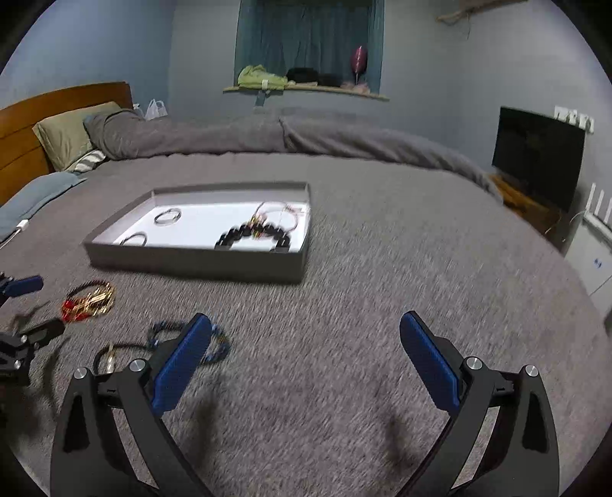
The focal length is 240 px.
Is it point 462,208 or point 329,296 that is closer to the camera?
point 329,296

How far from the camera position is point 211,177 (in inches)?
20.07

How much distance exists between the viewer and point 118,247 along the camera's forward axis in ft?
0.658

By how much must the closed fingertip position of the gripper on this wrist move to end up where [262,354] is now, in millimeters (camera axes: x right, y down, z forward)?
(-28, 33, 18)

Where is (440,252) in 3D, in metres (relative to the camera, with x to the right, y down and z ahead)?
(0.172, 0.002, 0.259)

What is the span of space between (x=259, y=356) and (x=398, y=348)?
10.0 cm

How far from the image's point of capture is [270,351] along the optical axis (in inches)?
5.87

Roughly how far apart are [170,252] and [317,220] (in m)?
0.196

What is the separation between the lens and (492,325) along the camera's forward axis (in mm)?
158

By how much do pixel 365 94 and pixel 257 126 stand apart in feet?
5.702

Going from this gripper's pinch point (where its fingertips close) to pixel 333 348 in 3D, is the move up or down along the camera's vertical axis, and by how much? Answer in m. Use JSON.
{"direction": "down", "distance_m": 0.031}

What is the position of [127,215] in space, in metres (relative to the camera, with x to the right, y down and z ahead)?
(-0.285, -0.058, 0.302)

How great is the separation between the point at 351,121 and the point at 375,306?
117.9cm

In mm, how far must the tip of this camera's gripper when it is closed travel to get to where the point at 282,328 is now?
46

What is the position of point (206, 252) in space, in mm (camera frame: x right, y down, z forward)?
(-86, 1, 197)

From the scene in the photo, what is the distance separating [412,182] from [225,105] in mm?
2168

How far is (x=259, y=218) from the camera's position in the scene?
0.315m

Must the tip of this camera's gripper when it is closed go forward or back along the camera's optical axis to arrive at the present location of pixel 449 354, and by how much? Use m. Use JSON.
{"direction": "back", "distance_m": 0.060}

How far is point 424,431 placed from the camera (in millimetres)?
104

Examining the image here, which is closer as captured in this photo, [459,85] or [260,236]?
[260,236]

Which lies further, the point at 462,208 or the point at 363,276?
the point at 462,208

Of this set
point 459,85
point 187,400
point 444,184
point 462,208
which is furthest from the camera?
point 459,85

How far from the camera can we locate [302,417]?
0.116m

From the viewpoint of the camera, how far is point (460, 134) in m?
1.602

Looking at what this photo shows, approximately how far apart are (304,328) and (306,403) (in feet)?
0.189

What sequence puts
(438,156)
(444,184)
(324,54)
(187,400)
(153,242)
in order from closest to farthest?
(187,400) < (153,242) < (444,184) < (438,156) < (324,54)

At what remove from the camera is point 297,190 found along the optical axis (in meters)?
0.356
